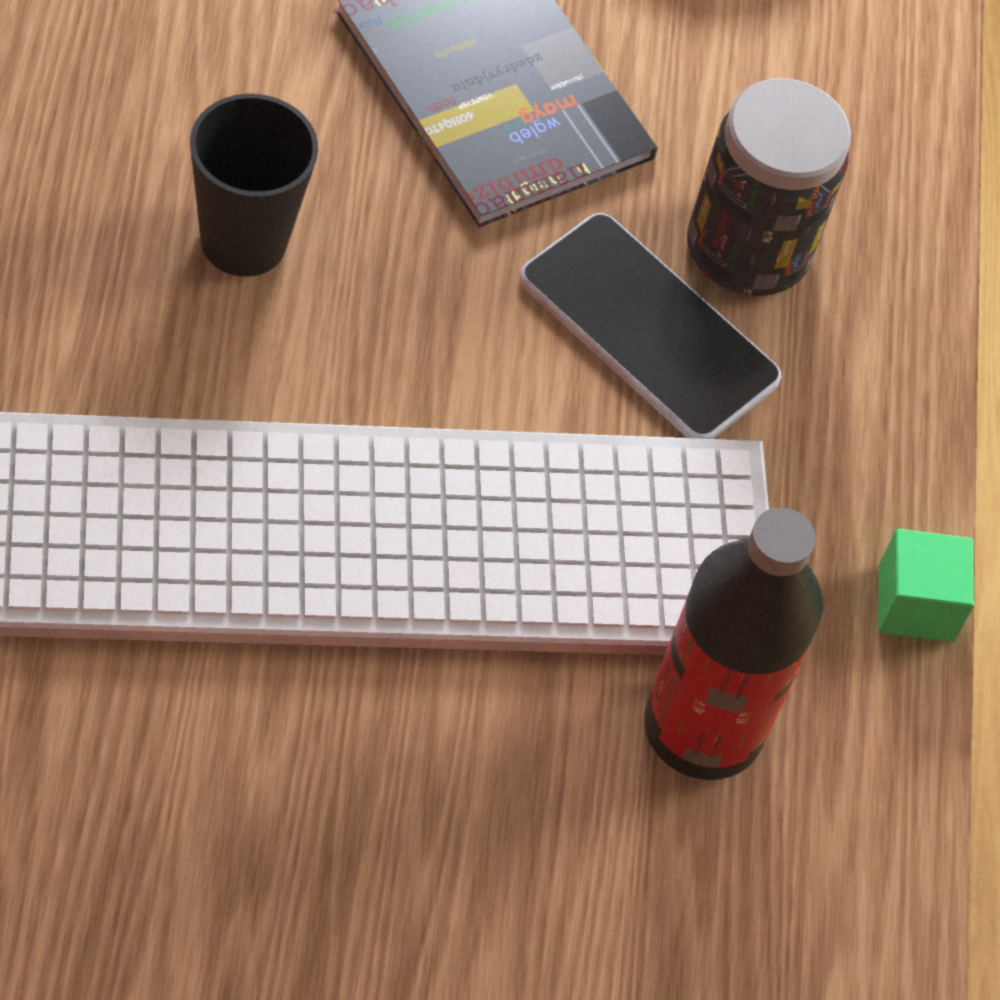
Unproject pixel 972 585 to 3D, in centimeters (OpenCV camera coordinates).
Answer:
(25.0, 4.5, 164.8)

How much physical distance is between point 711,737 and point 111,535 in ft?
1.081

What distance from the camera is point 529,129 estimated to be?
1.804m

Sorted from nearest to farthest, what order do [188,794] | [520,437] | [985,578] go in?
[188,794] < [520,437] < [985,578]

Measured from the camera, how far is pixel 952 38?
1899 mm

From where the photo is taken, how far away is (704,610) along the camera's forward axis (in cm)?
150.1

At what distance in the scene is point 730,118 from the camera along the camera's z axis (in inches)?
66.74

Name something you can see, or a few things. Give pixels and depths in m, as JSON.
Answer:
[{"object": "jar", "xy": [769, 187], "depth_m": 1.693}, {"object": "bottle", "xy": [736, 649], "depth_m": 1.498}]

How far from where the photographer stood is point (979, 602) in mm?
2581

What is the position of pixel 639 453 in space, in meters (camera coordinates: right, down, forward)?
(0.076, -0.025, 1.692)

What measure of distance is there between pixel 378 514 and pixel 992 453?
112.2 cm

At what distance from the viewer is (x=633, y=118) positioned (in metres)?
1.818

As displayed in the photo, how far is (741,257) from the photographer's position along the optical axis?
174.3 cm

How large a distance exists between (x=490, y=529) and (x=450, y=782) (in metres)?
0.146

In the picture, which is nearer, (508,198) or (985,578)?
(508,198)

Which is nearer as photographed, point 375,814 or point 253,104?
point 375,814

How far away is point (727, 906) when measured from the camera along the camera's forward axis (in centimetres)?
157.9

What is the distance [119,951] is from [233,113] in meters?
0.467
